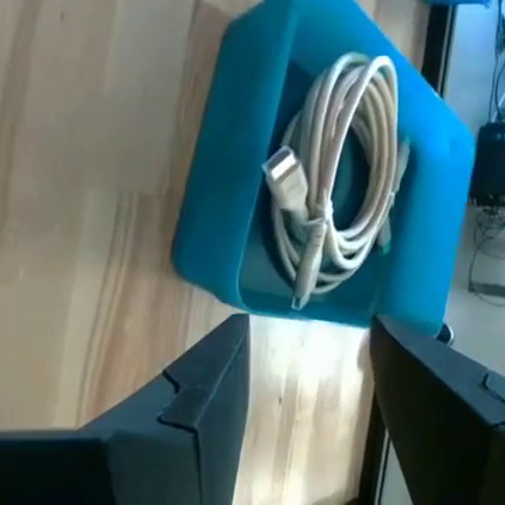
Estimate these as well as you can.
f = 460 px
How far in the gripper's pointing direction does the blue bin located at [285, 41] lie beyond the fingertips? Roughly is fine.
roughly 16 centimeters
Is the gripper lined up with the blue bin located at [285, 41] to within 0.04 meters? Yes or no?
no
